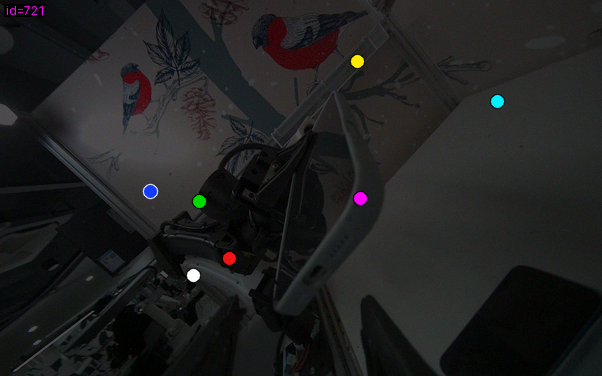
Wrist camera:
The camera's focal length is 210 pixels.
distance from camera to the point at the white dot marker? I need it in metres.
0.448 m
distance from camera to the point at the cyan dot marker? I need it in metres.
0.539 m
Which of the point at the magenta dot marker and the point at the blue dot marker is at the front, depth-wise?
the point at the magenta dot marker
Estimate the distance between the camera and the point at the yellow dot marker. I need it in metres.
0.675 m
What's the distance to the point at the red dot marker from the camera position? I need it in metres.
0.334 m
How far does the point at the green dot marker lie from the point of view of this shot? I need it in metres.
0.302 m
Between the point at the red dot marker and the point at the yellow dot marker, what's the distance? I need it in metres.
0.658 m
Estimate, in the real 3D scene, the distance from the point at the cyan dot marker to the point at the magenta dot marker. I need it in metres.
0.710 m
